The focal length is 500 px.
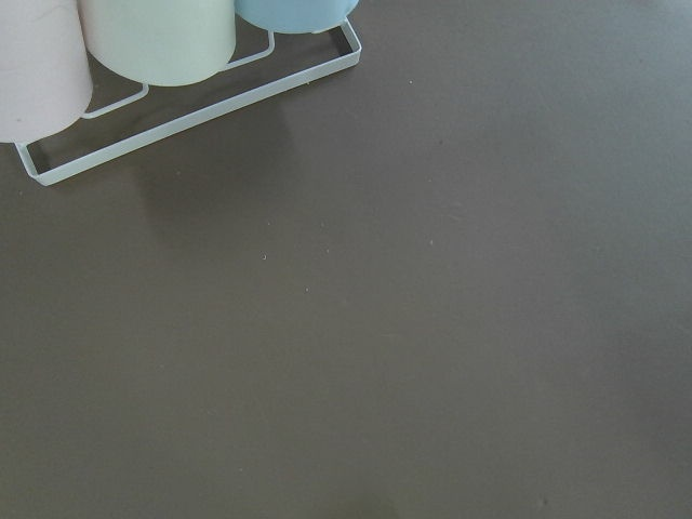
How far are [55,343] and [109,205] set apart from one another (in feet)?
0.289

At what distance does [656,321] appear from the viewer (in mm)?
342

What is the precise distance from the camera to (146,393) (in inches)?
11.61

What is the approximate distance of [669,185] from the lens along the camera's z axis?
1.198 feet

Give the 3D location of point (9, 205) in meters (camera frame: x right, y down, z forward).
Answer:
(-0.207, -0.035, 0.307)

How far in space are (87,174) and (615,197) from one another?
0.358 metres

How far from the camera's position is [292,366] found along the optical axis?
30.8 cm

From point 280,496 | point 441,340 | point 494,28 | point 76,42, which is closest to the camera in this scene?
point 76,42

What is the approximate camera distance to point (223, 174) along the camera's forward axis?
328mm

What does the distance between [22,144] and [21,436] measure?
17.2 cm

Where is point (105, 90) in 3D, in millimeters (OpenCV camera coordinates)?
(-158, -113, 328)

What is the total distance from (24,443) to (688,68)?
1.724 ft

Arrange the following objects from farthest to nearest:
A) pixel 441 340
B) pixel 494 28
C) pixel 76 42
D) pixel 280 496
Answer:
pixel 494 28
pixel 441 340
pixel 280 496
pixel 76 42

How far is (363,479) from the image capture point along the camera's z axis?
299mm

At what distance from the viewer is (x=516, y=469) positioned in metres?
0.311

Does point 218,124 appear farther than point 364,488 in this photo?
Yes

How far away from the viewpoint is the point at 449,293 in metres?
0.329

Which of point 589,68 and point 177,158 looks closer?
point 177,158

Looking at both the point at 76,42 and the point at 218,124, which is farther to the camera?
the point at 218,124

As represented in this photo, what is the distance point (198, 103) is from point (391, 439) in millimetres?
250

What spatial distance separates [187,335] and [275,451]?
0.284 feet

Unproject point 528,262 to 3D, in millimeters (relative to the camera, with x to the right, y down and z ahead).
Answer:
(123, 0, 340)

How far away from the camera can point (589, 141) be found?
36.5cm
